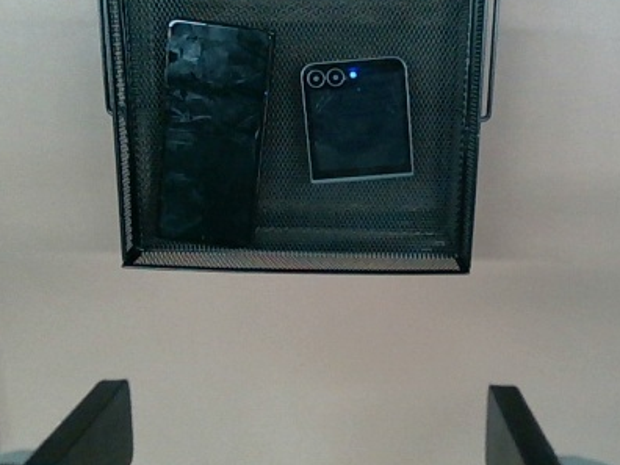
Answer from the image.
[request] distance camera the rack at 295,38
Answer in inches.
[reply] 16in
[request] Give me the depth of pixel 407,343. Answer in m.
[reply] 0.61m
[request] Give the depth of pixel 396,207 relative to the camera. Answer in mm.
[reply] 527mm
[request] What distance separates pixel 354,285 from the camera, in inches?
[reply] 23in
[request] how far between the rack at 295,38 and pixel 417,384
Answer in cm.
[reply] 38cm
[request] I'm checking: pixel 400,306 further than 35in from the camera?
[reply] No
